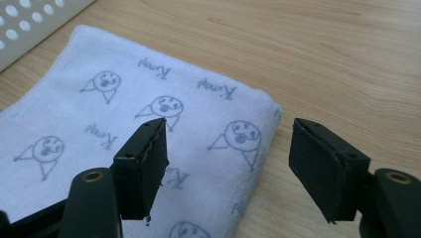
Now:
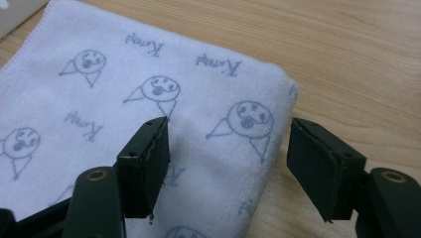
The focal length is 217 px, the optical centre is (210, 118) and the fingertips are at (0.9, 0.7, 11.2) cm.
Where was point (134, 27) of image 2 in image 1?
[146, 53]
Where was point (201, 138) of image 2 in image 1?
[203, 149]
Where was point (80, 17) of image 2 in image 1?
[100, 42]
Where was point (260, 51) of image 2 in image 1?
[251, 74]
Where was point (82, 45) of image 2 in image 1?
[101, 66]
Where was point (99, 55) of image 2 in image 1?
[115, 75]
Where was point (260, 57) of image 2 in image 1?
[252, 82]
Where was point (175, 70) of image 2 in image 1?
[179, 91]
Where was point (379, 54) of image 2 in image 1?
[351, 80]
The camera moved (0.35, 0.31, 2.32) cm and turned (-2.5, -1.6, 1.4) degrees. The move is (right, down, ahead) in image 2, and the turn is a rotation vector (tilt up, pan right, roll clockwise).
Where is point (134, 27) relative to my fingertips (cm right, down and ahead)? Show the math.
Same point in image 1: (146, 53)
Lens distortion: small
Corrected for the turn = (146, 53) rotated by (2.5, 1.6, -1.4) degrees = (150, 45)
Disparity in y = 45 - 27 = 18 px
Pixels from centre = 45 - 118 = -73 px
Depth = (focal length · move down - pixels from centre · move ahead) / disparity = (217 · 0.31 - (-73) · 2.32) / 18 = (67.27 - (-169.36)) / 18 = 236.63 / 18 = 13.1 cm
Right of the camera = (x - centre x) · depth / focal length = (134 - 210) · 13.1 / 217 = -4.6 cm
Down from the camera = (y - centre y) · depth / focal length = (27 - 118) · 13.1 / 217 = -5.5 cm
Offset = (right, down, depth) - fingertips = (-4.6, -5.5, 13.1) - (0.9, 0.7, 11.2) = (-5.5, -6.2, 1.9) cm
Is that point where the fingertips would close? no
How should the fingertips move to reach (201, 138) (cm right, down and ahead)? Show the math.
Same point in image 1: (203, 149)
Lens distortion: small
Corrected for the turn = (203, 149) rotated by (2.5, 1.6, -1.4) degrees = (210, 139)
Disparity in x = 210 - 201 = 9 px, too small to triangulate
Depth ≈ 9.7 cm
Right of the camera = (x - centre x) · depth / focal length = (201 - 210) · 9.7 / 217 = -0.4 cm
Down from the camera = (y - centre y) · depth / focal length = (138 - 118) · 9.7 / 217 = 0.9 cm
Offset = (right, down, depth) - fingertips = (-0.4, 0.9, 9.7) - (0.9, 0.7, 11.2) = (-1.3, 0.2, -1.5) cm
Is that point where the fingertips would close? yes
